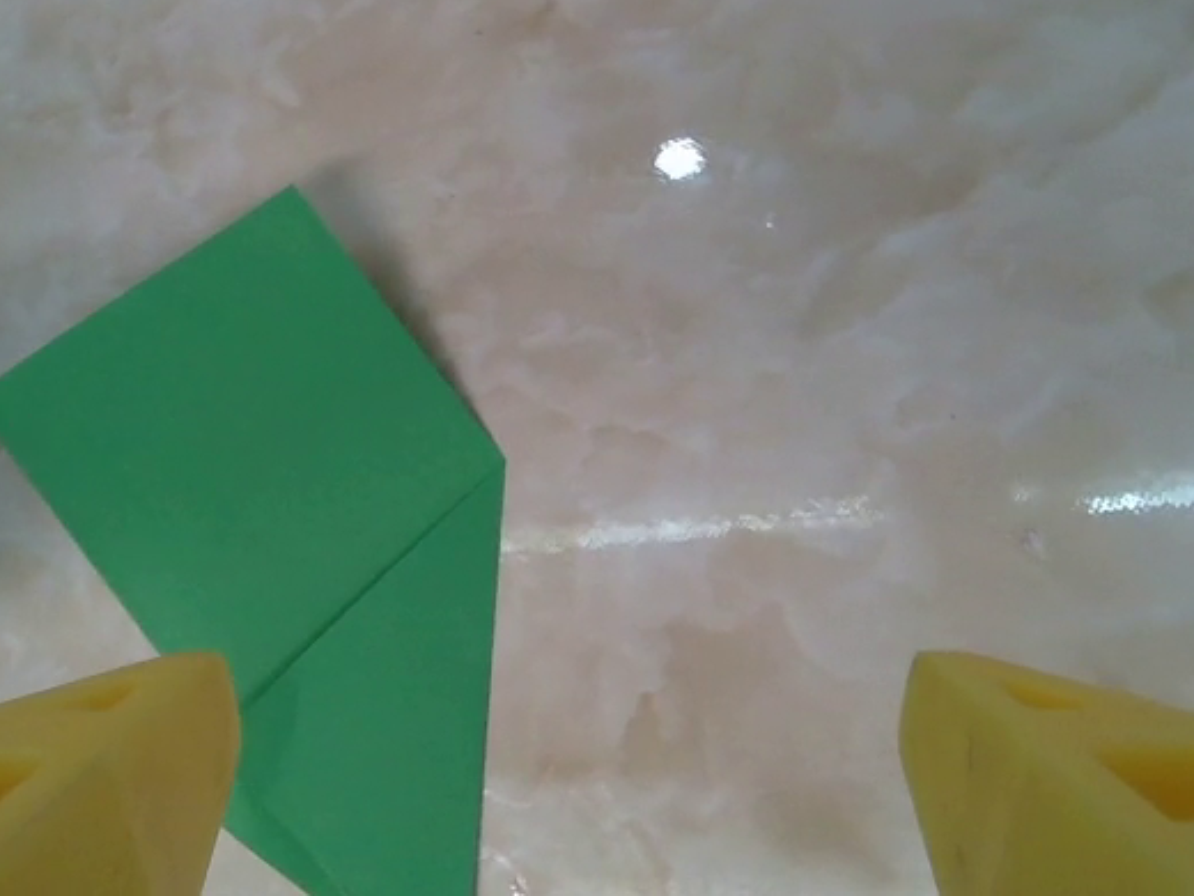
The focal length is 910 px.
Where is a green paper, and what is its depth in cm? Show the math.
Location: (246, 442)
Endpoints: (149, 281), (478, 828)
Apparent size = sqrt((478 - 149)**2 + (828 - 281)**2) = 638 px
True size ~ 15.9 cm
Depth = focal length * true size / apparent size = 910 * 15.9 / 638 = 22.7 cm
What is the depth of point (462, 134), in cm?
25.3
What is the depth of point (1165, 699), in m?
0.177
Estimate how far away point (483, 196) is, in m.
0.248
